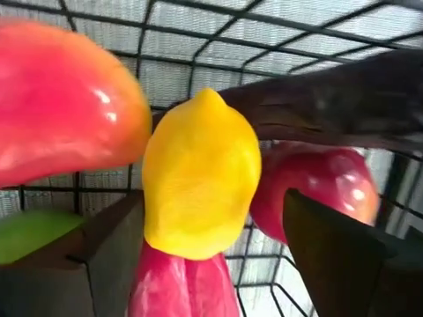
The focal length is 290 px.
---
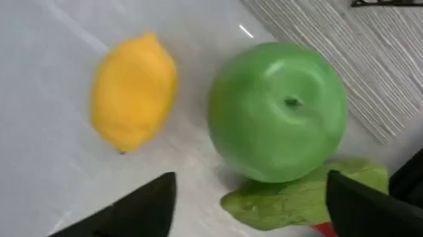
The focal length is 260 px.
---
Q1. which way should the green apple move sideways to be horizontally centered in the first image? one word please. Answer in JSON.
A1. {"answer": "right"}

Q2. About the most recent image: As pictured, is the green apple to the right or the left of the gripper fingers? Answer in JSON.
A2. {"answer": "right"}

